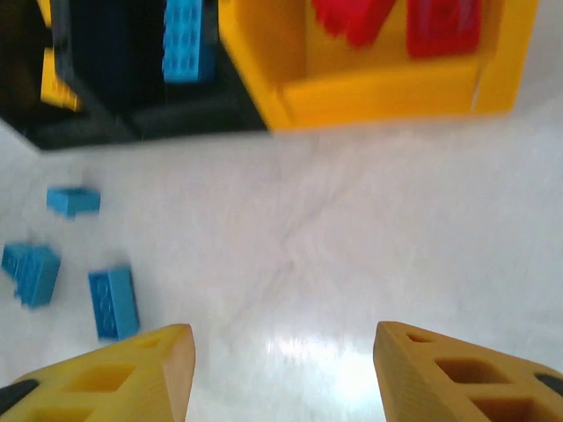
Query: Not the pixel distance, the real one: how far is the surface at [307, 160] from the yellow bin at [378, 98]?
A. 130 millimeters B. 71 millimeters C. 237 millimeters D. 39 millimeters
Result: B.
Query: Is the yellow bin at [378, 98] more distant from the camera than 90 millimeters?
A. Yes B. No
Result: A.
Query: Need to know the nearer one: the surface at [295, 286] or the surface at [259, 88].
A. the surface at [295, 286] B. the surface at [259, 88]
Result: B.
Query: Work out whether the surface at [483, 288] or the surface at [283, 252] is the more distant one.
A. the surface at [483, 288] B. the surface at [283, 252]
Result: B.
